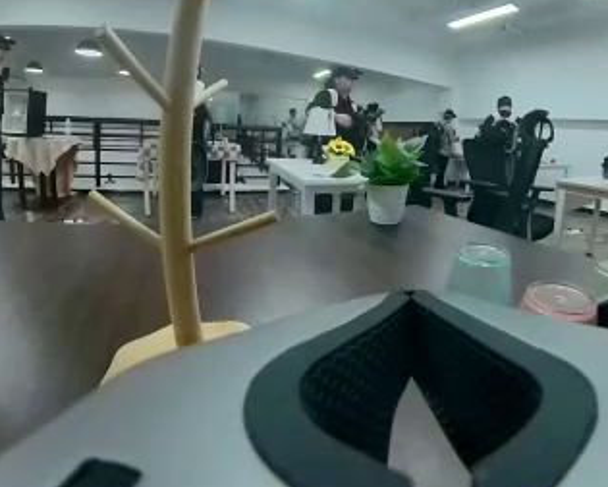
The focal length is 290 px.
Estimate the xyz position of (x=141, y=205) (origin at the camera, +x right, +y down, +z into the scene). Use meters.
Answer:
(-1.891, -0.344, 3.426)

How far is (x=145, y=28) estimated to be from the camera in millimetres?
3170

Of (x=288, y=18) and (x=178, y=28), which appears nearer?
(x=178, y=28)

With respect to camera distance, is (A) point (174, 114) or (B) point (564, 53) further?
(B) point (564, 53)

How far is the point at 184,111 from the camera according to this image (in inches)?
6.88

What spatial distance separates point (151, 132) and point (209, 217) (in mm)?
2394

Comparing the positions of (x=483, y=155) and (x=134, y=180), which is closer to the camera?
(x=483, y=155)

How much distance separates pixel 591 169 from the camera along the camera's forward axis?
2841mm

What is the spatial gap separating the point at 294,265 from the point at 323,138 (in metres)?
1.544

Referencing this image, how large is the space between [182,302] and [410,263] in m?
0.369

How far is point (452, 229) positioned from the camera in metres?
0.649

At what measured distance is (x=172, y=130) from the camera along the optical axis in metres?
0.177

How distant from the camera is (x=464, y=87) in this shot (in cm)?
447.7

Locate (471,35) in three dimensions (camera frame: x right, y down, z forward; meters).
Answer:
(3.056, -3.914, 3.939)

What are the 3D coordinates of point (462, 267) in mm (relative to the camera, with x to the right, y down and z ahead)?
(150, 31, 262)

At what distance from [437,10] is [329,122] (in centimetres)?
404.0

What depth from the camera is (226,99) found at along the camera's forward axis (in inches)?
200.14

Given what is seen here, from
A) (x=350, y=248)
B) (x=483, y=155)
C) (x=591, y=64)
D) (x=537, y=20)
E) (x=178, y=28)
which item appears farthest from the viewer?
(x=537, y=20)

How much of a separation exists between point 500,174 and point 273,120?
183.63 inches

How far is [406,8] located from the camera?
363.4 cm

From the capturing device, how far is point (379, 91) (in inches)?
208.09

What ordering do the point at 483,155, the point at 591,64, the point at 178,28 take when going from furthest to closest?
the point at 591,64, the point at 483,155, the point at 178,28

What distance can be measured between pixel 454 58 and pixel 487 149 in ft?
14.940
